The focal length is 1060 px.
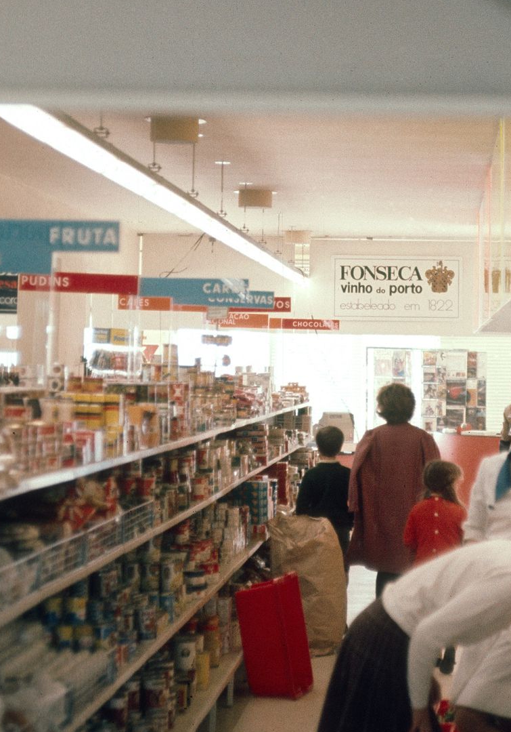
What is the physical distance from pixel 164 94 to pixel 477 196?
8841 millimetres

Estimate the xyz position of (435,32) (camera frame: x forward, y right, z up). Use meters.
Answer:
(2.24, 0.39, 0.72)

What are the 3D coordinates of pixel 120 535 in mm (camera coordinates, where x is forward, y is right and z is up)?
(4524, -567, -712)

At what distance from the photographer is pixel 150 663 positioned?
498 centimetres

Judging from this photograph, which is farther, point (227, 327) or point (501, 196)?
point (227, 327)

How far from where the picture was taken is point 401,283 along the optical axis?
1431cm

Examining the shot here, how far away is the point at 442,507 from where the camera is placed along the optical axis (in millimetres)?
4756

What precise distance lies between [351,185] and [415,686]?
305 inches

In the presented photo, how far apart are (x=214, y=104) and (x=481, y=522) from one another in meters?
2.56

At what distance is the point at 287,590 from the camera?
5.91 meters

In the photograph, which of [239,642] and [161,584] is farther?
[239,642]

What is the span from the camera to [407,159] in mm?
9094

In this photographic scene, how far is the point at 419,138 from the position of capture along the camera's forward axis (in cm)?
819

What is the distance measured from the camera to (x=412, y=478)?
548 centimetres

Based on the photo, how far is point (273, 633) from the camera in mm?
5914

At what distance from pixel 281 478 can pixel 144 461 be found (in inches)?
180

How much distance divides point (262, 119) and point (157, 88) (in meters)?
5.65

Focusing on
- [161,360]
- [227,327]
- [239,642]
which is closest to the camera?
[239,642]

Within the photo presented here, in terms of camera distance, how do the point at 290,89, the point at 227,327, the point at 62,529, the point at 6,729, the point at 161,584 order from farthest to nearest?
the point at 227,327
the point at 161,584
the point at 62,529
the point at 6,729
the point at 290,89

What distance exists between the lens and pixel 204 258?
555 inches

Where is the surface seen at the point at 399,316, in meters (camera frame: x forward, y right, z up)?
(14.35, 1.97, 0.67)

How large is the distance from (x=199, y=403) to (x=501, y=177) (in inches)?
99.7

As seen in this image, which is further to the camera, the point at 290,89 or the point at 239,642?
the point at 239,642
